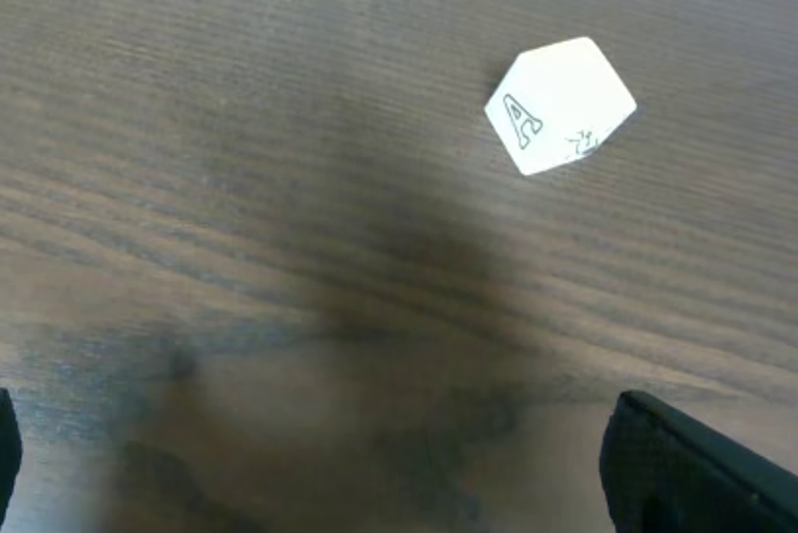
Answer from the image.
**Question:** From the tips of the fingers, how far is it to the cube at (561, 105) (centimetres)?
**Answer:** 14.2

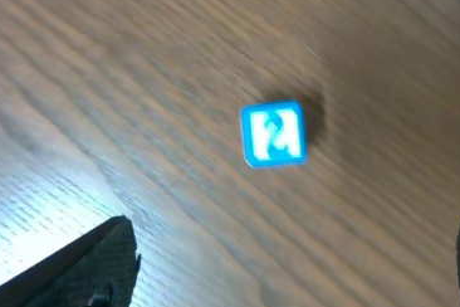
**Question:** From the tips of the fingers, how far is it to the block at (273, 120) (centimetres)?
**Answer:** 11.4

